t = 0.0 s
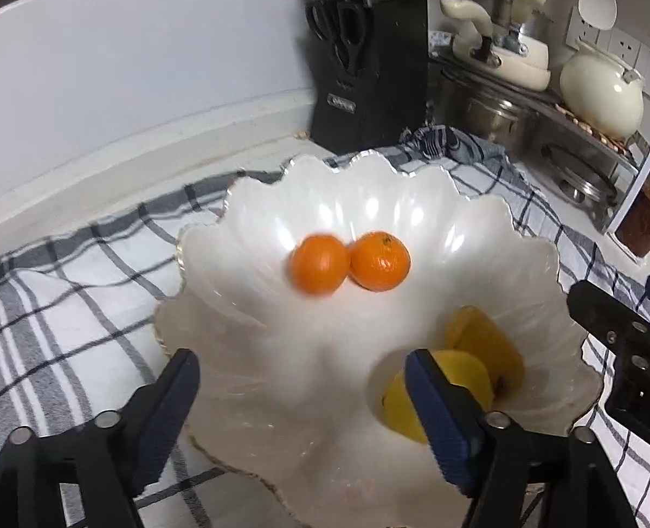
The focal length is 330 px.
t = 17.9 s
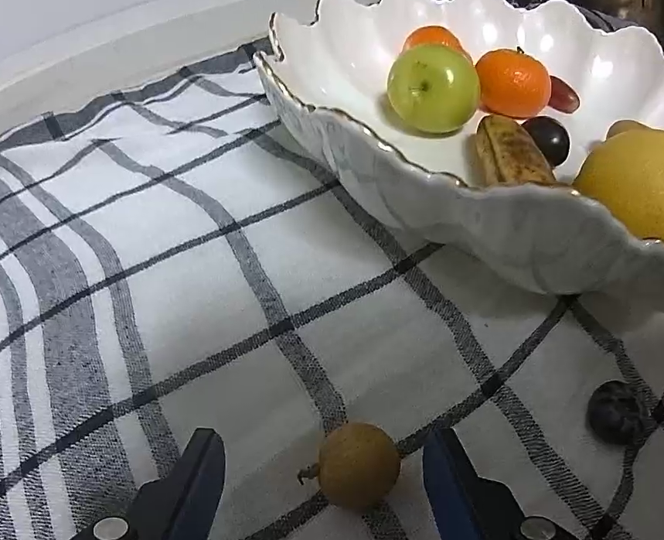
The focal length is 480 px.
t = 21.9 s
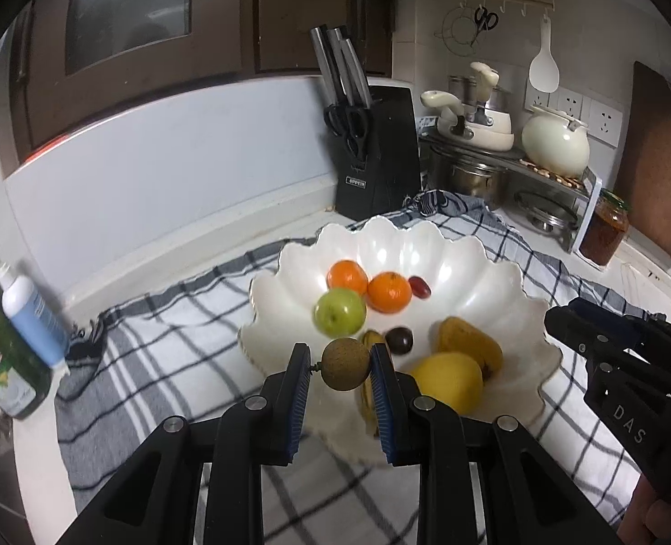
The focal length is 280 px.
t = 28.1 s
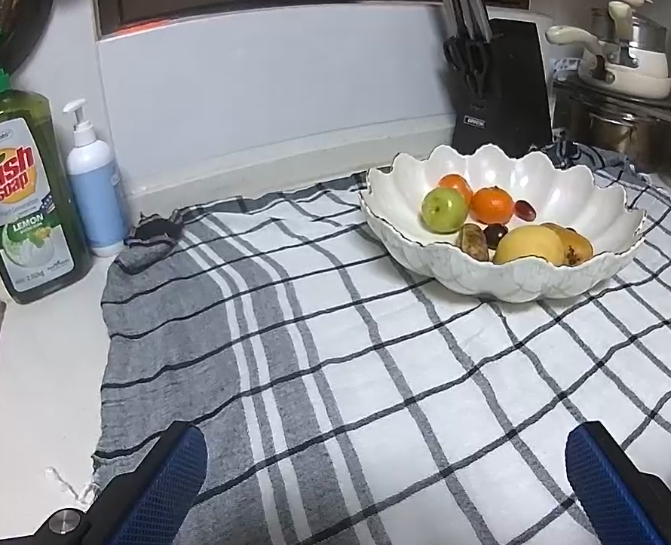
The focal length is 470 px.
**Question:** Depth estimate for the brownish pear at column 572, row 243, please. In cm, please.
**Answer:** 38.5 cm.

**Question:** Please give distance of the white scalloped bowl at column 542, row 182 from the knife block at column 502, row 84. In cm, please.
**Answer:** 18.3 cm.

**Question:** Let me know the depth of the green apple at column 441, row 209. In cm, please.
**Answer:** 46.2 cm.

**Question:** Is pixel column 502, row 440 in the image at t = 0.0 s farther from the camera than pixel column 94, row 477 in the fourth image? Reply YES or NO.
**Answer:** NO.

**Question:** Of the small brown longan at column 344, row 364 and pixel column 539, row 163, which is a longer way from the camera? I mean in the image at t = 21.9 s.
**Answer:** Pixel column 539, row 163.

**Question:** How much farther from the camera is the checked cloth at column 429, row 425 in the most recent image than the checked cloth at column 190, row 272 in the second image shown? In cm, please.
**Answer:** 9.8 cm.

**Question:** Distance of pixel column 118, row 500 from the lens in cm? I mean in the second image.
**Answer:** 11.9 cm.

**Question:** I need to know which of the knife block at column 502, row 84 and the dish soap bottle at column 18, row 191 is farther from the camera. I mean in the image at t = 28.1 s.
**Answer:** The knife block.

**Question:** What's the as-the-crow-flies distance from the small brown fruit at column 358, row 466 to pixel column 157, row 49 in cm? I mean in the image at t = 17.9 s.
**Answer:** 36.4 cm.

